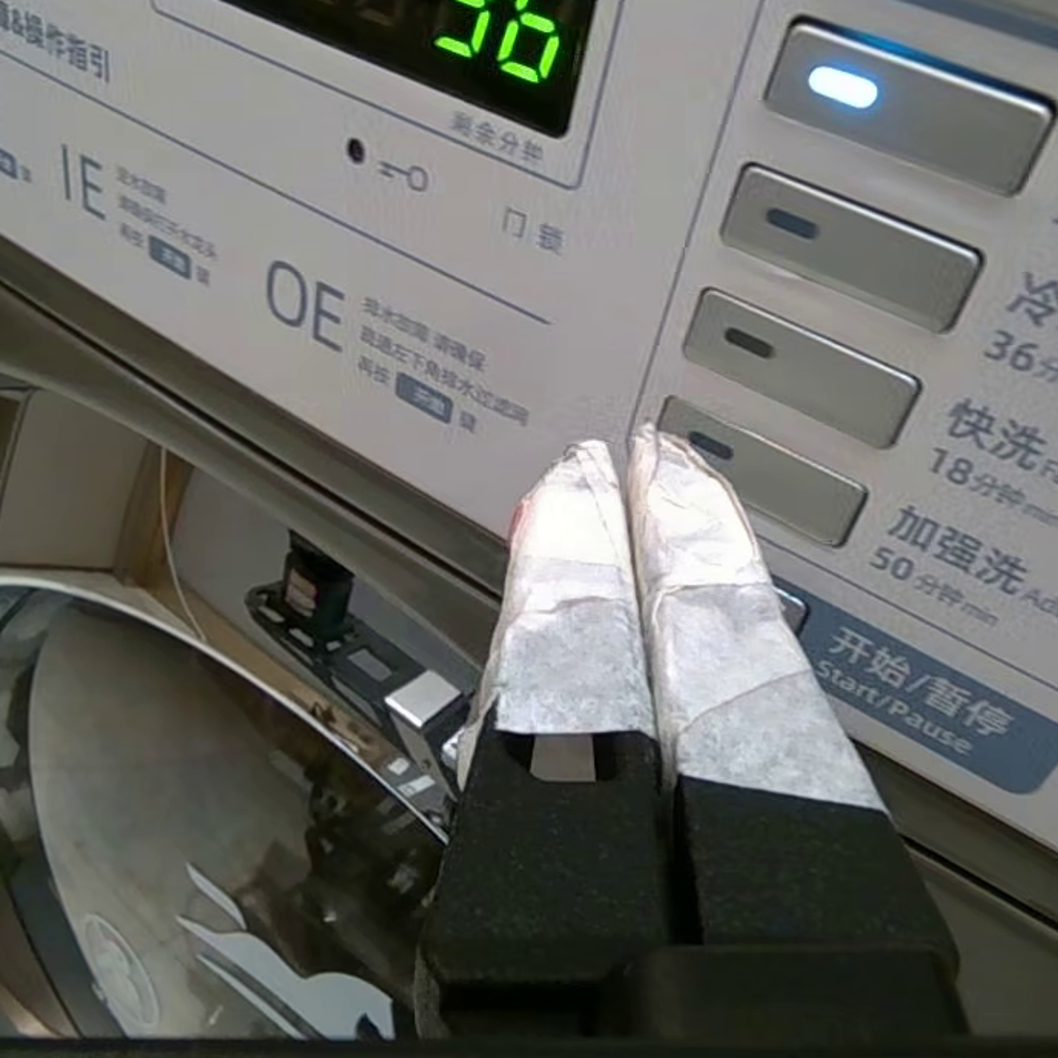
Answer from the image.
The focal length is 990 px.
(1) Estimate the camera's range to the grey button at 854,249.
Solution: Roughly 4.5 inches.
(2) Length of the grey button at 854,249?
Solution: Roughly 1.1 inches.
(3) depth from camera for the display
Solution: Roughly 5.1 inches.
